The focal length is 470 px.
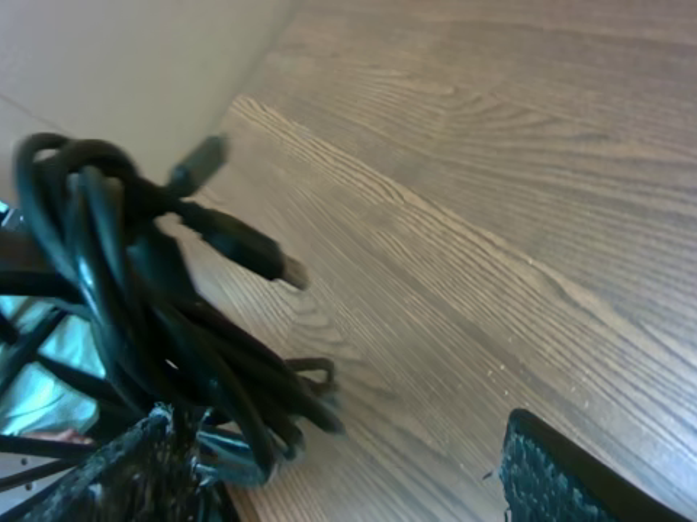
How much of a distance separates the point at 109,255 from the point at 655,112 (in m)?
0.412

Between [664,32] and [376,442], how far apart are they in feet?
1.393

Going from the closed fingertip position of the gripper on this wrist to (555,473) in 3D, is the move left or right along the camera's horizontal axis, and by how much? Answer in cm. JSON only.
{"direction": "right", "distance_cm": 3.1}

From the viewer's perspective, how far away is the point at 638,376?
0.306 m

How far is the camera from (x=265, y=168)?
2.298ft

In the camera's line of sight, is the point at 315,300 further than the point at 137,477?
Yes

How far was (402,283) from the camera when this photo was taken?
45.7cm

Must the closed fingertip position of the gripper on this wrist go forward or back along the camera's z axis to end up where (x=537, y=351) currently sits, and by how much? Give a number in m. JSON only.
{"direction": "forward", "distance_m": 0.257}

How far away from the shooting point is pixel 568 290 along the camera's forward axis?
355 mm

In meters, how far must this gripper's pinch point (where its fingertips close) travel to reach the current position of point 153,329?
0.050

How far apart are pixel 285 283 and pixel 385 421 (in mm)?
221

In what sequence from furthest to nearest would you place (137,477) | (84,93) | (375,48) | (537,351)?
(84,93)
(375,48)
(537,351)
(137,477)

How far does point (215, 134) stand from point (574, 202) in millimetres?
660

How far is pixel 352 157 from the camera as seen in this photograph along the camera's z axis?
0.581 meters

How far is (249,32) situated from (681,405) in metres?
0.833

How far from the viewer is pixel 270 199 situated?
65.6 centimetres

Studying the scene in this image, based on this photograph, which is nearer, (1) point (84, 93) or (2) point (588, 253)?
(2) point (588, 253)

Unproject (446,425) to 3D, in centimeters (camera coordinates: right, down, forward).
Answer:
(7.8, 13.1, 37.5)

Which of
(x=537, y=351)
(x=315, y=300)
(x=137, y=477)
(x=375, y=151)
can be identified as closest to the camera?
(x=137, y=477)

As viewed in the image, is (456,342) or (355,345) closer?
(456,342)

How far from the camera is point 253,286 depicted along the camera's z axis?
0.603 m

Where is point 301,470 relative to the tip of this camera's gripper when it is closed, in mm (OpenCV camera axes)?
(-45, 164, 351)

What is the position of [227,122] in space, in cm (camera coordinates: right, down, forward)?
(-21.6, -24.8, 84.0)

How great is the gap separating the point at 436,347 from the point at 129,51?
2.255ft

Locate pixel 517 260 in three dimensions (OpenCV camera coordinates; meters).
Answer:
(0.141, -0.001, 0.391)

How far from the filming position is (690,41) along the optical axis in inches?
14.59

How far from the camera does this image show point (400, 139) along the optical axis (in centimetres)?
54.0
